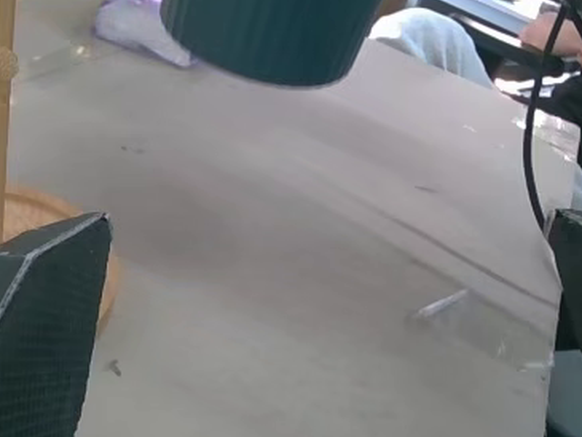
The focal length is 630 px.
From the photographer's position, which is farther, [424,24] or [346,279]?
[424,24]

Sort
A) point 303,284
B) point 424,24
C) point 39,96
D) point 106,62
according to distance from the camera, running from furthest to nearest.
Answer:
point 424,24 > point 106,62 > point 39,96 > point 303,284

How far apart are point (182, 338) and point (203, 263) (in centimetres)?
5.7

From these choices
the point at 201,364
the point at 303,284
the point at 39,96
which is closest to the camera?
the point at 201,364

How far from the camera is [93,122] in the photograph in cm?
43.1

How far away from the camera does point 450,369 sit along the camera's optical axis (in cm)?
32.5

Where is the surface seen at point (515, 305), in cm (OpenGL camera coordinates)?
(13.6, -5.2, -38.7)

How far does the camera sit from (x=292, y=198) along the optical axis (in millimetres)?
420

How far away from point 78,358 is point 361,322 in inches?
10.34

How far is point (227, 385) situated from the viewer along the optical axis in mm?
276

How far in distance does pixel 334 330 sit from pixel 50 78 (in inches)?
11.61

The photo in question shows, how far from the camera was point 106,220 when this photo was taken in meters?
0.096

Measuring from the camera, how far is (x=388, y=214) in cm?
43.5

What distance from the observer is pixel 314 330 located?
32.0 centimetres

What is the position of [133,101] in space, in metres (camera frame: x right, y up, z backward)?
(-0.120, 0.089, -0.474)

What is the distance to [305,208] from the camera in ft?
1.361

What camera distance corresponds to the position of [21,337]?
0.221ft

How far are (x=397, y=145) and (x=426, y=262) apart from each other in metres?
0.162

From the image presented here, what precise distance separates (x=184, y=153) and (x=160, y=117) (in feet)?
0.175

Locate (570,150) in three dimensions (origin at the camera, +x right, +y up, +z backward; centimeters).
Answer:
(28.6, 7.0, -65.2)

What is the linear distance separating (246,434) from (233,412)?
0.45 inches

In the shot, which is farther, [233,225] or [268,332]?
[233,225]

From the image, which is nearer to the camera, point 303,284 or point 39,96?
point 303,284
